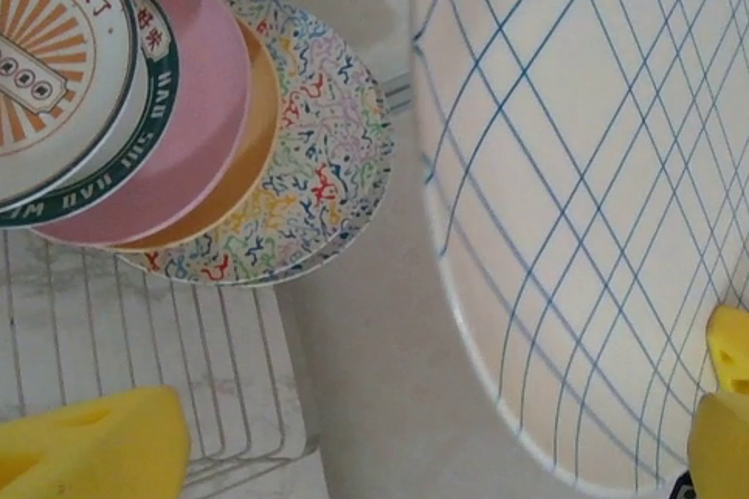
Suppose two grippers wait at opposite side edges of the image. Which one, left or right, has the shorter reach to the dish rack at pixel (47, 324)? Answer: left
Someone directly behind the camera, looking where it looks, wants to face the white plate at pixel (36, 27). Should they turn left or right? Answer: left
